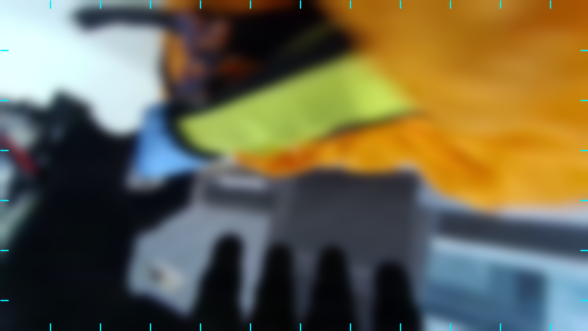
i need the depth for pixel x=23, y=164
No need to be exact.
Estimated at 22cm.
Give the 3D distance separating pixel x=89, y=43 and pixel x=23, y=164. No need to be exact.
Straight line: 26cm.
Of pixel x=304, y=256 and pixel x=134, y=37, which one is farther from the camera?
Pixel x=304, y=256, by depth.
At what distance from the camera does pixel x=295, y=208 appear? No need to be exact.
It's roughly 66cm from the lens.
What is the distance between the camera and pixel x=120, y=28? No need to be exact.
About 33cm from the camera.
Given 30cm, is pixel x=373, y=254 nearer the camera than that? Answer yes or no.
No.
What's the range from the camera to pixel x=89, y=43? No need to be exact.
Its depth is about 38cm.
